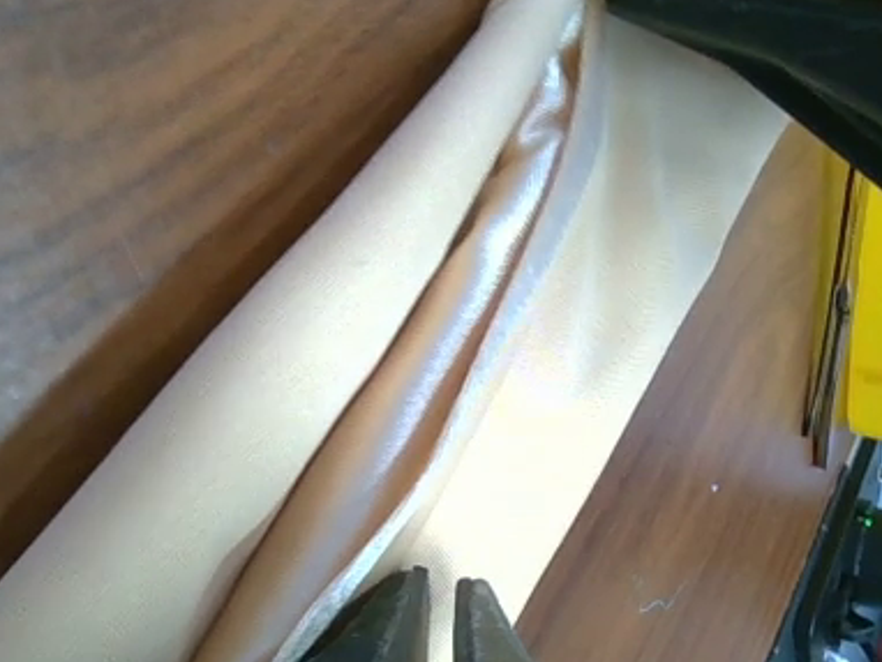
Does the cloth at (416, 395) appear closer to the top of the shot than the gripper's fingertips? yes
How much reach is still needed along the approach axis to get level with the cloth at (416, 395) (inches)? approximately 0.5 in
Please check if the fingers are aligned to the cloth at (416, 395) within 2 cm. no
